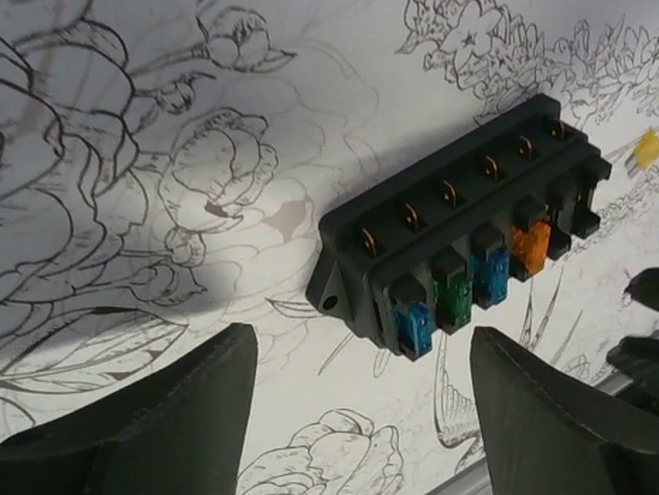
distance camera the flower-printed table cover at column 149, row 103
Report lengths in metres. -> 0.114 m
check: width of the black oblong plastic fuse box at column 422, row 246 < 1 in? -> no
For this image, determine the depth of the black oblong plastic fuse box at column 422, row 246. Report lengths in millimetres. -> 157 mm
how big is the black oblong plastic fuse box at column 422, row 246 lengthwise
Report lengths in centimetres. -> 10.1 cm
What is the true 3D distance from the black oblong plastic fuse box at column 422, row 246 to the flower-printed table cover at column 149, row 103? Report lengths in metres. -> 0.080 m
